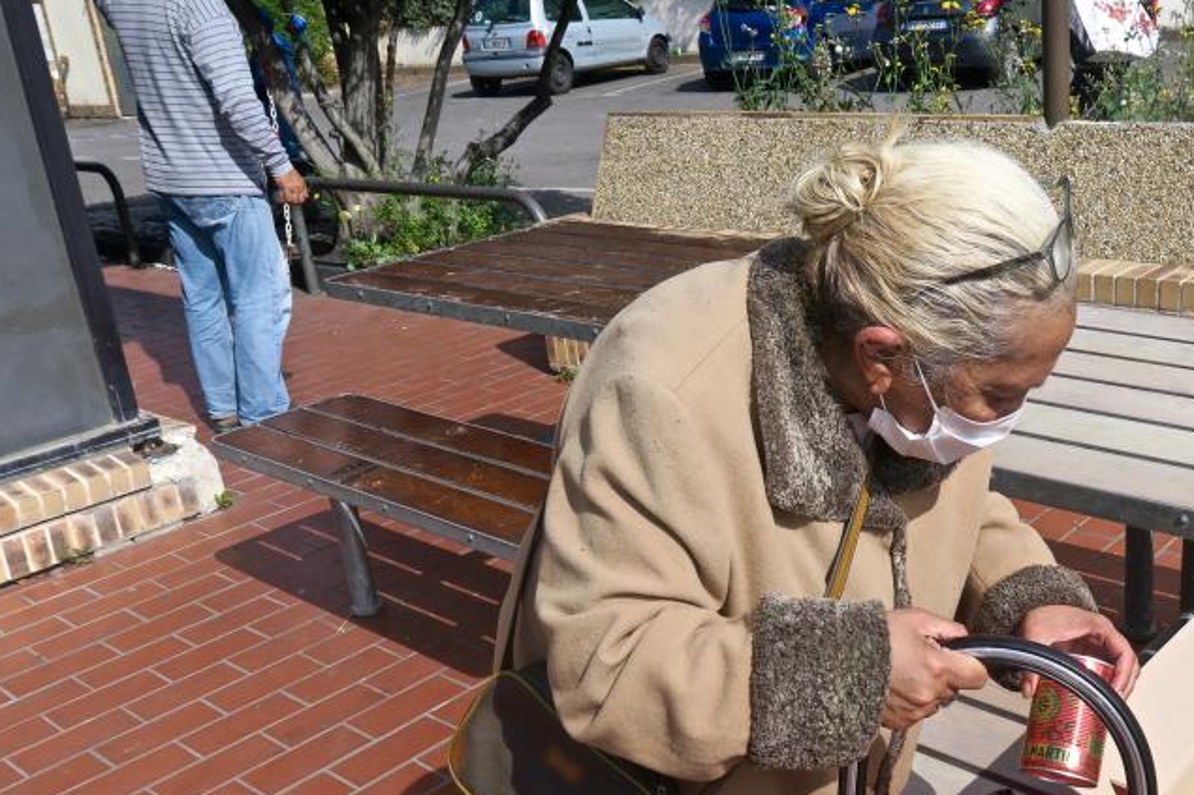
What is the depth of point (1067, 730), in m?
1.713
